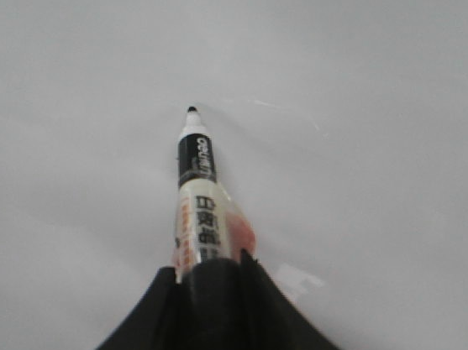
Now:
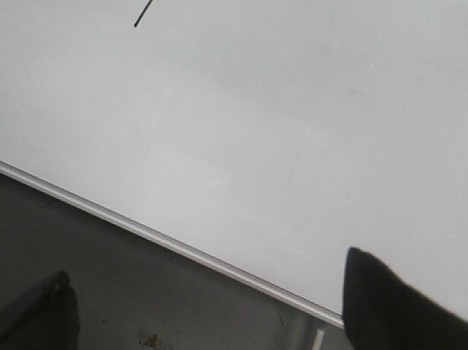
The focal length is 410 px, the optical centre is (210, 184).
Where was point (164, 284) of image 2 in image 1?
out of view
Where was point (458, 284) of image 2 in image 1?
out of view
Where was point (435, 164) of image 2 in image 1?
out of view
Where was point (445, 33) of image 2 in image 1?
out of view
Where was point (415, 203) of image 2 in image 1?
out of view
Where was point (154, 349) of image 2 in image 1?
out of view
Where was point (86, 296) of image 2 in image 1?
out of view
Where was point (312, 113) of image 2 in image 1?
out of view
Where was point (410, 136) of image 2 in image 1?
out of view
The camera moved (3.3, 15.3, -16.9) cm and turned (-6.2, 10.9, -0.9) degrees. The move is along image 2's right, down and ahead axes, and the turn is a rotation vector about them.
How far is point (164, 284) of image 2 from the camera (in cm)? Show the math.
Same point in image 1: out of view, so can't triangulate
Depth ≈ 102.1 cm
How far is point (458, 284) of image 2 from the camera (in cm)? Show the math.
Same point in image 1: out of view, so can't triangulate
Depth ≈ 42.7 cm
